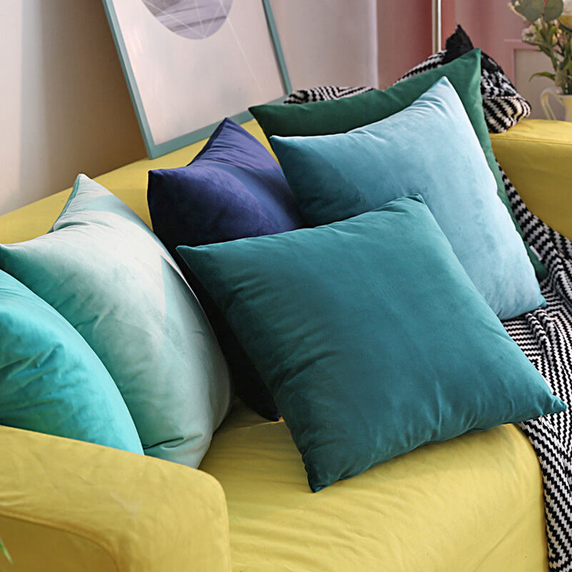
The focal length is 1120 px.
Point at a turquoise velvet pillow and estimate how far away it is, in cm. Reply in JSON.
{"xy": [369, 338], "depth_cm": 158.8}
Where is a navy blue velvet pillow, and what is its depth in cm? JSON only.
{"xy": [224, 215], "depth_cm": 175.2}
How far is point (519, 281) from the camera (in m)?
1.990
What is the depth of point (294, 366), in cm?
158.6
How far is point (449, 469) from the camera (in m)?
1.604
